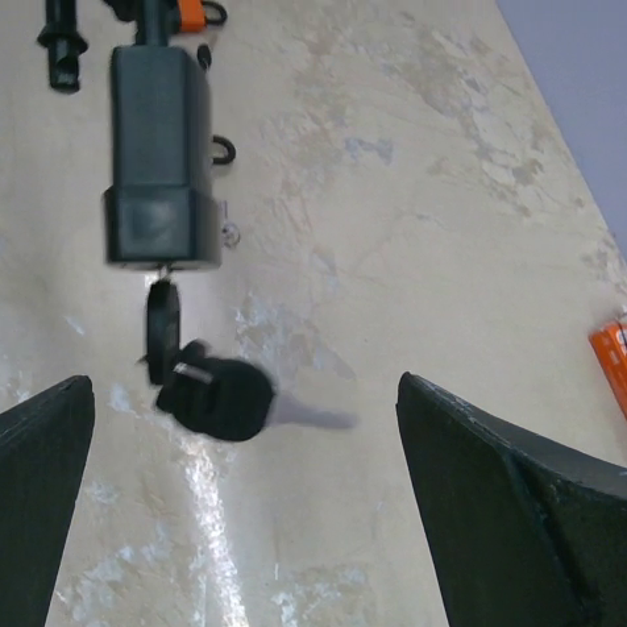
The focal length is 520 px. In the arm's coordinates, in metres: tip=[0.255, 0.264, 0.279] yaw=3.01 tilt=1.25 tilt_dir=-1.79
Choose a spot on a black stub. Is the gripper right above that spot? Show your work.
Black stub: at (162, 303)
Where the gripper would land: (165, 469)
Gap right in the image ≈ -0.026 m
Gap up in the image ≈ 0.014 m
Image right, in the arm's axes = (cos(yaw), sin(yaw)) = (cos(3.01), sin(3.01)) = (-0.991, 0.131)
Image up, in the arm's axes = (-sin(yaw), cos(yaw)) = (-0.131, -0.991)
Move = gap right * image right + gap up * image up = -0.026 * (-0.991, 0.131) + 0.014 * (-0.131, -0.991) = (0.024, -0.017) m
Target = tip + move = (0.255, 0.264) + (0.024, -0.017) = (0.279, 0.247) m
Distance to move = sqrt(0.024^2 + (-0.017)^2) = 0.029 m
Lined up (within 0.02 m)? 0.029 >= 0.02, so no
